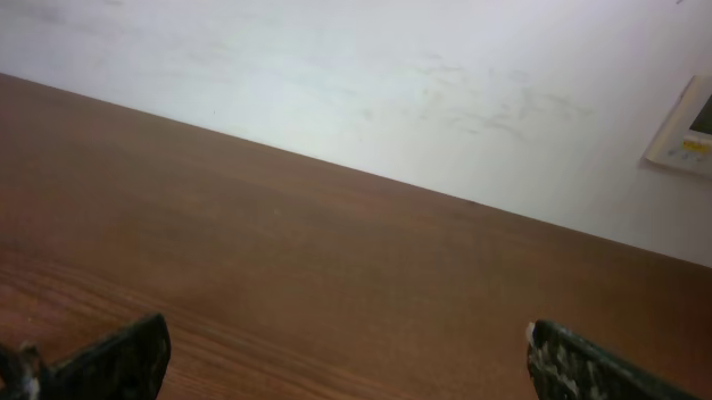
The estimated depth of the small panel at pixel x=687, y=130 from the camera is 0.515 meters.
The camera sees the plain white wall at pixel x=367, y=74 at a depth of 0.575 meters.
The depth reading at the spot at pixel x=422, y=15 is 0.526 meters.
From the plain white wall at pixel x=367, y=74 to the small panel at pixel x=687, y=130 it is 0.460 meters.
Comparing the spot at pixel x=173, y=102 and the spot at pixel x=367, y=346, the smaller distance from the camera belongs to the spot at pixel x=367, y=346.
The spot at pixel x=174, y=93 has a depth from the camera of 0.649 meters.
